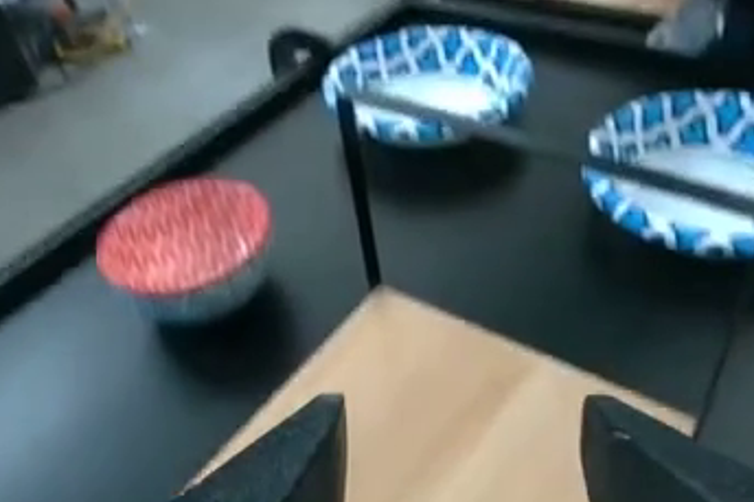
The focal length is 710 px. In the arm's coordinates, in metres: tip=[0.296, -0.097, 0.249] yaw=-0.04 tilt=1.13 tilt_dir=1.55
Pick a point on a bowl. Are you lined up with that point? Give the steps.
Bowl: pixel (183, 242)
Spot straight below the gripper: below the image
Error right in the image: about -0.182 m
Error up in the image: about 0.335 m
Image right, in the arm's axes = (cos(yaw), sin(yaw)) = (cos(-0.04), sin(-0.04)) = (0.999, -0.040)
Image up, in the arm's axes = (-sin(yaw), cos(yaw)) = (0.040, 0.999)
Move = error right * image right + error up * image up = -0.182 * (0.999, -0.040) + 0.335 * (0.040, 0.999) = (-0.168, 0.342) m
Goal = tip + move = (0.296, -0.097) + (-0.168, 0.342) = (0.128, 0.245) m
Distance to move = sqrt((-0.168)^2 + 0.342^2) = 0.381 m
Lined up (within 0.02 m)? 0.381 >= 0.02, so no
